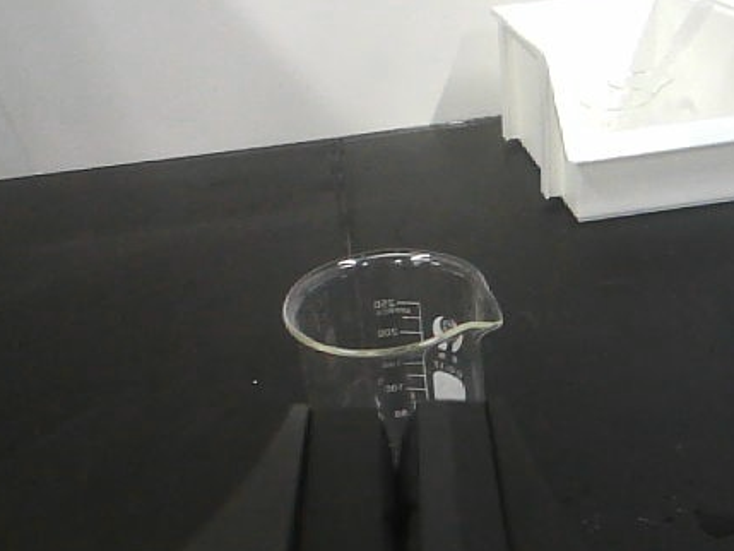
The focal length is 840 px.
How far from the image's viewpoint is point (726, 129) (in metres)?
0.541

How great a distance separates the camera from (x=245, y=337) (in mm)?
504

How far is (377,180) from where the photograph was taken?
70.3 cm

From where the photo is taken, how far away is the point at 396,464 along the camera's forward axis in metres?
0.103

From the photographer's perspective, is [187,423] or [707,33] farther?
[707,33]

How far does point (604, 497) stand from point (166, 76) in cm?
58.5

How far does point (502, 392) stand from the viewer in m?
0.425

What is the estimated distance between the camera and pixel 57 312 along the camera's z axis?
560 mm

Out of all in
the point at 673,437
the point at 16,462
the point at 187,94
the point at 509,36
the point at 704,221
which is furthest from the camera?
the point at 187,94

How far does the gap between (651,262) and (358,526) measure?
0.470 m

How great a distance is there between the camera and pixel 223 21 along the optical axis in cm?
76.7

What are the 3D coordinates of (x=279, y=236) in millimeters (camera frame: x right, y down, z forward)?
(-64, -28, 625)

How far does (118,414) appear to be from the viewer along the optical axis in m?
0.450

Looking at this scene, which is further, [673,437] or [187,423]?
[187,423]

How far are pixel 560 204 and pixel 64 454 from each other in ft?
1.221

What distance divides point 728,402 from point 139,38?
594 mm

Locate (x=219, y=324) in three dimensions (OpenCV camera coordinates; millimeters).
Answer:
(-89, 30, 522)

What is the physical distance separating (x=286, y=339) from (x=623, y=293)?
0.199 metres

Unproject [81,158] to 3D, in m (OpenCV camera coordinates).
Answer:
(-0.270, -0.112, 0.816)

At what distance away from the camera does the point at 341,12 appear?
770 millimetres

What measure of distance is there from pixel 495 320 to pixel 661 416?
5.02 inches

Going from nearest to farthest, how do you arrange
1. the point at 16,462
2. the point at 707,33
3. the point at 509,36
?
1. the point at 16,462
2. the point at 707,33
3. the point at 509,36

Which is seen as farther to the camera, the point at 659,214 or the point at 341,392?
the point at 659,214
